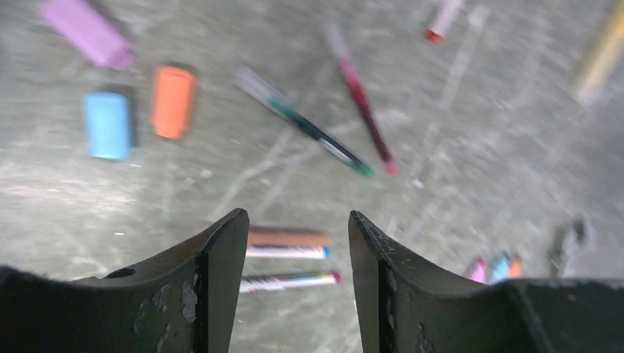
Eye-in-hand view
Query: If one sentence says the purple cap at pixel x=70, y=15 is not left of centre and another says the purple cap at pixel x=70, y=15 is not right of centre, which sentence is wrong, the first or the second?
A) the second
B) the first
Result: B
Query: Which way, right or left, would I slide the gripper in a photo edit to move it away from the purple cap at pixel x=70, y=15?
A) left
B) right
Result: B
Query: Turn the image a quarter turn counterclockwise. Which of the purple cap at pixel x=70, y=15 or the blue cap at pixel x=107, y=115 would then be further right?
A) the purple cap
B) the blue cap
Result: B
